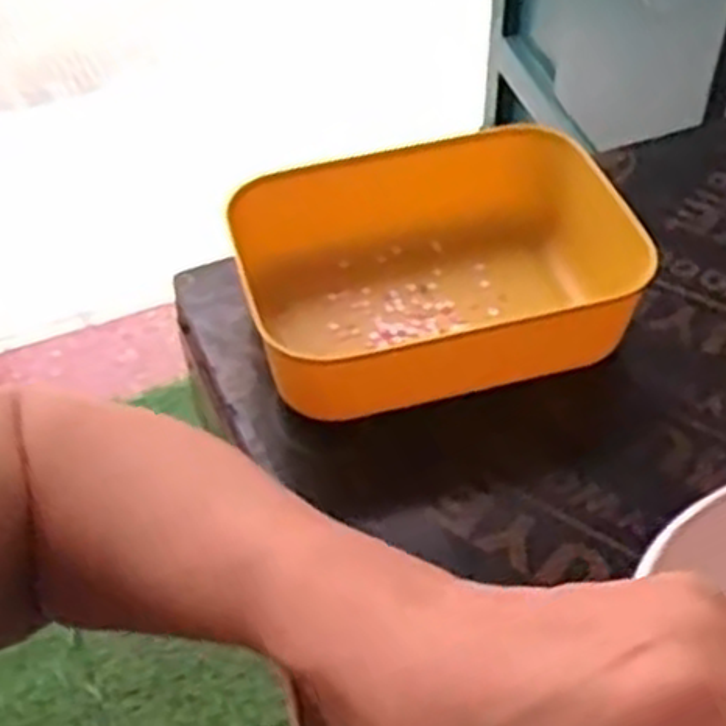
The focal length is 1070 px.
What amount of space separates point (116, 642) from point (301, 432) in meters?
0.890

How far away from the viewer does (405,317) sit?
0.561 metres

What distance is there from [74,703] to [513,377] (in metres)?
0.930

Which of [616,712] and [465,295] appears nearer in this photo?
[616,712]

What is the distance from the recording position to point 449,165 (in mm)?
573

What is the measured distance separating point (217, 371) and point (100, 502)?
20.1 centimetres

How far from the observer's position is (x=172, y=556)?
12.37 inches

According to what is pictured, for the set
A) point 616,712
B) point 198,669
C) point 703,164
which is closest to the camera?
point 616,712

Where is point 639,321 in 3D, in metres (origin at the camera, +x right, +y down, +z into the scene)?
(0.138, -0.021, 0.548)

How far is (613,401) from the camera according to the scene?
524mm

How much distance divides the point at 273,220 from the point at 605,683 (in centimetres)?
38.9

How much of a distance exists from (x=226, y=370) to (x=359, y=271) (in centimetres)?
9.7

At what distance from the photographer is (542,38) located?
1.408m

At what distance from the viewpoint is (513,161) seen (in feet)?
1.873

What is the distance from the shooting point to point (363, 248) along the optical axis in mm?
583

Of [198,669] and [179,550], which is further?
[198,669]

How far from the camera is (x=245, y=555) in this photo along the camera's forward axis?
289 millimetres

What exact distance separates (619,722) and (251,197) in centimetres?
39.1

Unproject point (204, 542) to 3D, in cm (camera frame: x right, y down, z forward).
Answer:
(-4.6, 5.2, 30.5)

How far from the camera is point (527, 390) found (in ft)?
1.718

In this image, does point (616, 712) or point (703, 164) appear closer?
point (616, 712)

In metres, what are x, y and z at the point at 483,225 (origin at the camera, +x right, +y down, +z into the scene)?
(0.065, -0.075, 0.590)

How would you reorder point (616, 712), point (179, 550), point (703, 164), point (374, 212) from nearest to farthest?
point (616, 712)
point (179, 550)
point (374, 212)
point (703, 164)
